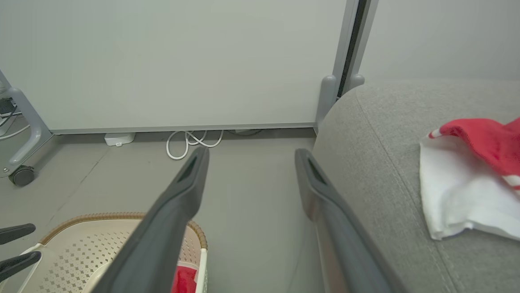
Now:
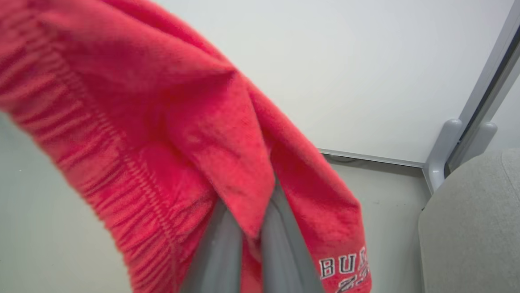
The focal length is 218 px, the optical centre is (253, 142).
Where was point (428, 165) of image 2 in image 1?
[317, 123]
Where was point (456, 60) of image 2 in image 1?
[318, 16]
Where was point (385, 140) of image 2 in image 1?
[277, 105]
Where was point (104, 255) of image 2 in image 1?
out of view
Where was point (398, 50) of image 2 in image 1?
[266, 9]
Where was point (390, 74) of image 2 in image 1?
[265, 36]
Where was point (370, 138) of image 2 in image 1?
[263, 106]
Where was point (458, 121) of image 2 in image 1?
[332, 77]
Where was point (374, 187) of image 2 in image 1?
[276, 153]
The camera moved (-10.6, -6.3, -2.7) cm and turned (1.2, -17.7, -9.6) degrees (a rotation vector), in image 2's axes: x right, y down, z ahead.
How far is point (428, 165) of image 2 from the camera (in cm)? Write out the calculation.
In image 1: (317, 123)
Lens distortion: too large to triangulate
Estimated depth ~ 63.6 cm
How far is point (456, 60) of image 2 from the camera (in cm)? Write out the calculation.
In image 1: (318, 16)
Lens distortion: too large to triangulate
Estimated depth ~ 46.8 cm
